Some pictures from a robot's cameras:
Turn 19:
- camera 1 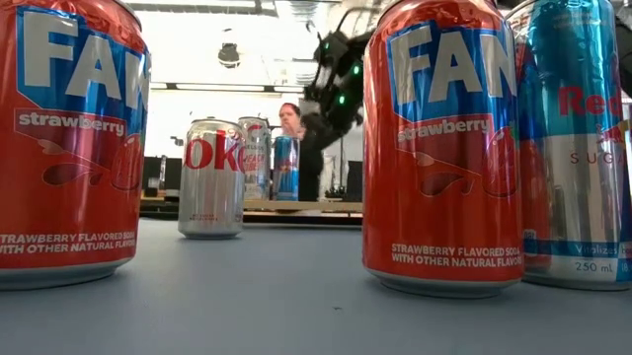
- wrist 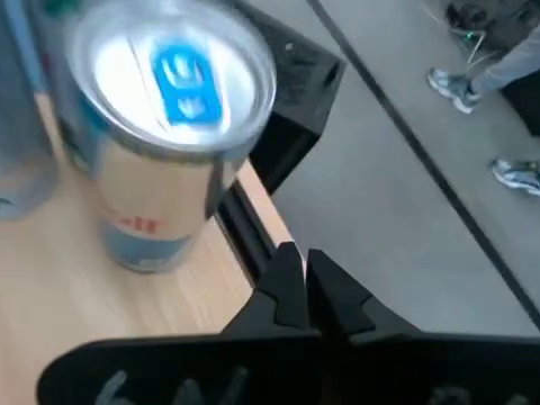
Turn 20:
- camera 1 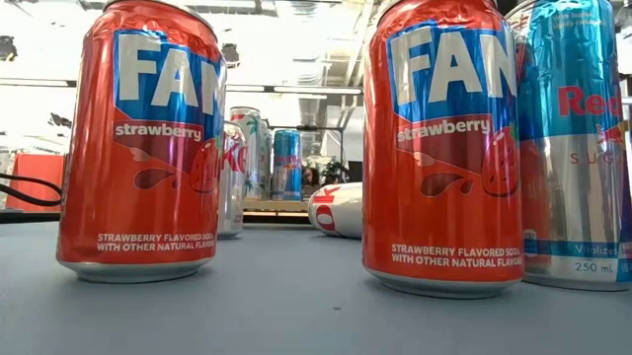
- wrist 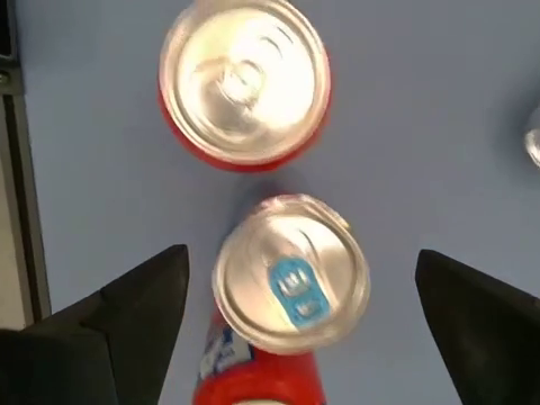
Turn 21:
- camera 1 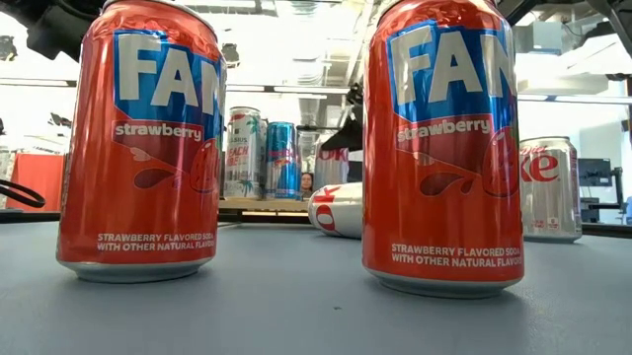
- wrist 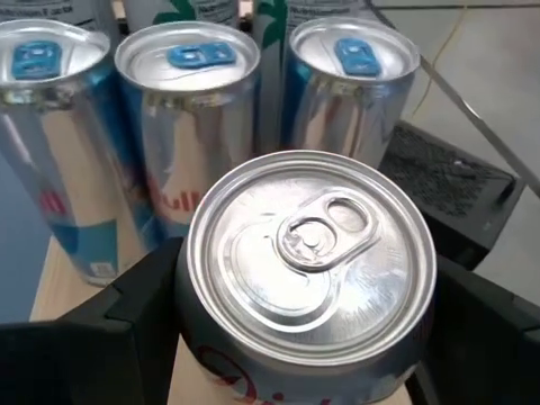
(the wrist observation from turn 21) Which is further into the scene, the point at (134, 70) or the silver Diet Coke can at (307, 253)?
the point at (134, 70)
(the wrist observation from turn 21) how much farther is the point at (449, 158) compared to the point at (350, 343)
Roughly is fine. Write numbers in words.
sixty-nine centimetres
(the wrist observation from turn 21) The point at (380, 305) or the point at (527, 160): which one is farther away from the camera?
the point at (527, 160)
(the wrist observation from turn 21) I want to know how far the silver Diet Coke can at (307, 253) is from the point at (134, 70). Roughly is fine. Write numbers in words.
nine centimetres
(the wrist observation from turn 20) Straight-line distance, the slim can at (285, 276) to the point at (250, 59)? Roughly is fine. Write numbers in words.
eight centimetres
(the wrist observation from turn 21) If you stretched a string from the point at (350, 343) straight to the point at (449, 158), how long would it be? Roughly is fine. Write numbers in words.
seventy-nine centimetres
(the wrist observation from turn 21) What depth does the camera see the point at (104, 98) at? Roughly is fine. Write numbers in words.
thirteen centimetres
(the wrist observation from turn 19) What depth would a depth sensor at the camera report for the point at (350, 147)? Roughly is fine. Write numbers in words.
one hundred forty-nine centimetres
